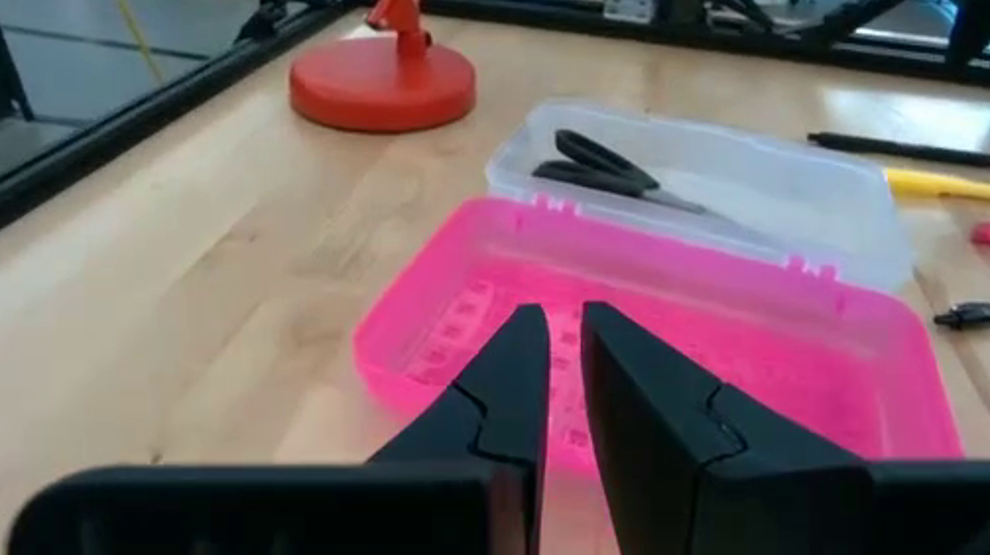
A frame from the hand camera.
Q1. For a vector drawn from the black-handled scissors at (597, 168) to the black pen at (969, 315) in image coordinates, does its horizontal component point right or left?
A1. right

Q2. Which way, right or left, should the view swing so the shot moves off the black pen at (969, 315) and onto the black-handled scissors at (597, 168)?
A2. left

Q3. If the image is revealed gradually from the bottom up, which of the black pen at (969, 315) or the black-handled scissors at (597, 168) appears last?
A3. the black-handled scissors

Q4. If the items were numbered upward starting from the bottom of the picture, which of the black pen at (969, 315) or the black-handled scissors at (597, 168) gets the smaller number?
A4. the black pen

